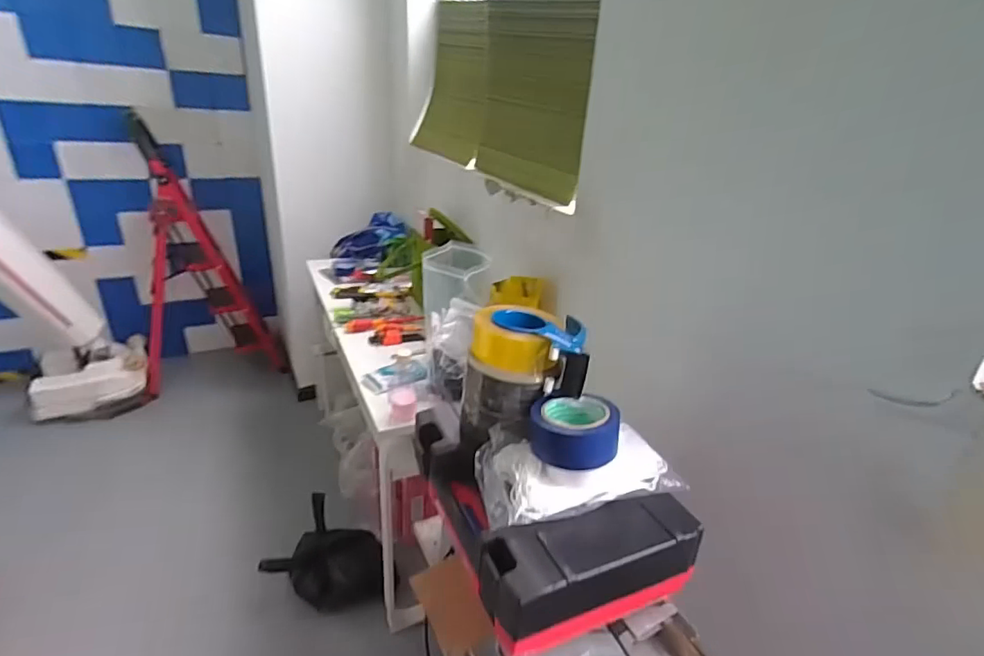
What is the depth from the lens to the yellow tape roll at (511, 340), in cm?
70.0
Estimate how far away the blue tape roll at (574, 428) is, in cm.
64.1
